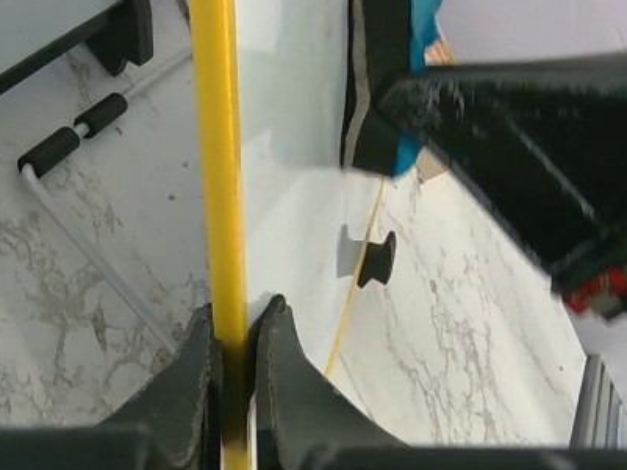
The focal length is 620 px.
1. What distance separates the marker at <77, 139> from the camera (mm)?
239 millimetres, roughly.
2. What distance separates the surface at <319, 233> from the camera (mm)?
195 millimetres, roughly.
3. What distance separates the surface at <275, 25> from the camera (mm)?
116 millimetres, roughly.
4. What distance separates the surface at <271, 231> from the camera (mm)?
131 millimetres, roughly.
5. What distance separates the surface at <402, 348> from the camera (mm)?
410 millimetres, roughly.
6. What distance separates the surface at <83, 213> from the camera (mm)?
232 millimetres, roughly.
